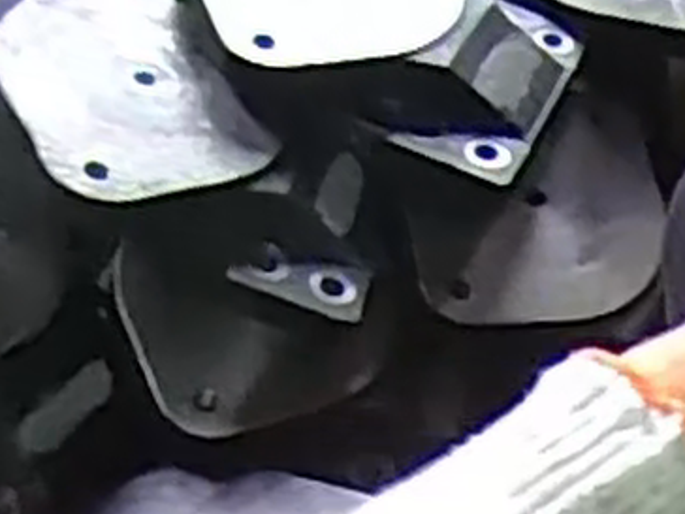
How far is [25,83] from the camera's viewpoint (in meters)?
0.66

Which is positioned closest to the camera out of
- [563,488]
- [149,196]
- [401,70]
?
[563,488]

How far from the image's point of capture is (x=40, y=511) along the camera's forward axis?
25.00 inches

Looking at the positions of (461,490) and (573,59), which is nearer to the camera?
(461,490)

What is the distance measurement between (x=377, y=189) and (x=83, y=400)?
0.18m

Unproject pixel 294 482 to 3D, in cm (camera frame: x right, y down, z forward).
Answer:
(-2.0, 9.7, 64.1)

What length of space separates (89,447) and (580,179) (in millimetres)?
272

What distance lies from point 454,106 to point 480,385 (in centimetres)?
13.8

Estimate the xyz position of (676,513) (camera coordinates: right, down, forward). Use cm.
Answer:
(7.0, 5.4, 30.7)

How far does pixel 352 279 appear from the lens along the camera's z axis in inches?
26.50

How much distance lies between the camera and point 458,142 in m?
0.70

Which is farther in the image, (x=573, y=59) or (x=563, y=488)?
(x=573, y=59)

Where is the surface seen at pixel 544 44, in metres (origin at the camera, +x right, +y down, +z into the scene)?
(0.108, -0.113, 0.782)

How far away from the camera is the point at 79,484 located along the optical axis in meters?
0.64

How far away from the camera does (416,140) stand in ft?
2.30

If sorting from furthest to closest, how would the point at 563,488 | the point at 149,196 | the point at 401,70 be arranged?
the point at 401,70
the point at 149,196
the point at 563,488

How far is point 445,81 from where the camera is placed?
2.346 ft

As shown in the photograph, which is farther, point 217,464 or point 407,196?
point 407,196

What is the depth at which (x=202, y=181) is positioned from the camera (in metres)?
0.66

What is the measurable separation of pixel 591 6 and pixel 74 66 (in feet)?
0.93

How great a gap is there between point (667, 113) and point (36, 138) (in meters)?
0.34

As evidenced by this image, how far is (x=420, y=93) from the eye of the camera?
719 mm

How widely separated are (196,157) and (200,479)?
142mm
